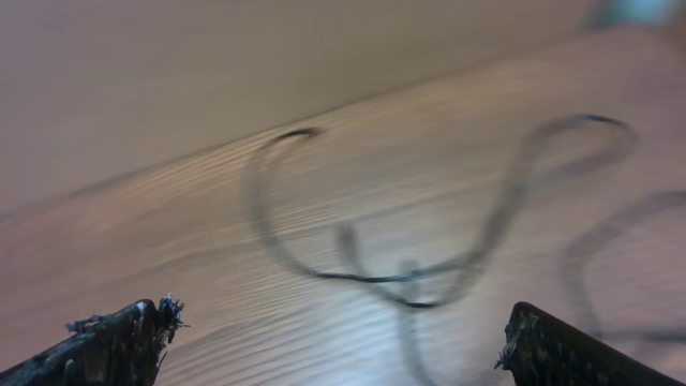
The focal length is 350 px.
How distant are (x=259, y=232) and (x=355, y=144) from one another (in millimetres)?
170

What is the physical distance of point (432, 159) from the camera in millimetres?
433

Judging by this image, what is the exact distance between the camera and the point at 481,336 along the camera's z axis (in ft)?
1.110

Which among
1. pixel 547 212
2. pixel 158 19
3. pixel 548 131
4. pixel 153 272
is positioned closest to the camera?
pixel 158 19

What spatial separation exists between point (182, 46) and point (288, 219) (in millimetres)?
228

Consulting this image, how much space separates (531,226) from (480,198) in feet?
0.194

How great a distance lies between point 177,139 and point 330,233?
10.15 inches

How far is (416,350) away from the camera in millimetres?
346

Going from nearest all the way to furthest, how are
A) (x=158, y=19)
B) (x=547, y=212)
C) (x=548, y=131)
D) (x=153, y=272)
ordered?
(x=158, y=19), (x=547, y=212), (x=548, y=131), (x=153, y=272)

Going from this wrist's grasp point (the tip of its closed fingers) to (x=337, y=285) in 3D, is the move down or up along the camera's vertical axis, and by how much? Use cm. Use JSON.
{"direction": "down", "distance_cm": 7.1}

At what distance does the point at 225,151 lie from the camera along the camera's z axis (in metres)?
0.514

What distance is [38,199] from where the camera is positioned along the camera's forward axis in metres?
0.542

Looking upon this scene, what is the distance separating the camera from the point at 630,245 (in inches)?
13.50

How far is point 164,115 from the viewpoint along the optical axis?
1.457 feet

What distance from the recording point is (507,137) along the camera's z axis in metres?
0.423

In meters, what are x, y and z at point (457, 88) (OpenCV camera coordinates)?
(0.158, -0.139, 0.470)

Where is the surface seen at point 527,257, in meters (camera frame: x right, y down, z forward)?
(0.194, 0.069, 0.360)

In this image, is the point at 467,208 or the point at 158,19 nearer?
the point at 158,19

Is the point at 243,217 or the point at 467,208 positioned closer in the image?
the point at 467,208

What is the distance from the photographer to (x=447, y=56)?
0.449 meters

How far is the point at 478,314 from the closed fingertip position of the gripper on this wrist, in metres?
0.301

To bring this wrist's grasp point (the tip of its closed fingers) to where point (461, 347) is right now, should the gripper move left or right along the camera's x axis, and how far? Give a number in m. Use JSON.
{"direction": "right", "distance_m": 0.118}

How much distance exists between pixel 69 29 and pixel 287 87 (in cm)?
22.5

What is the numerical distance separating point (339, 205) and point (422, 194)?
102 mm

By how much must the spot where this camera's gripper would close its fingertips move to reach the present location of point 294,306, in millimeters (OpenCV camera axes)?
(-52, 95, 298)

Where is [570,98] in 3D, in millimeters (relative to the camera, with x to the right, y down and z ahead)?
(284, -115, 426)

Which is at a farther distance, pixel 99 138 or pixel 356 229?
pixel 99 138
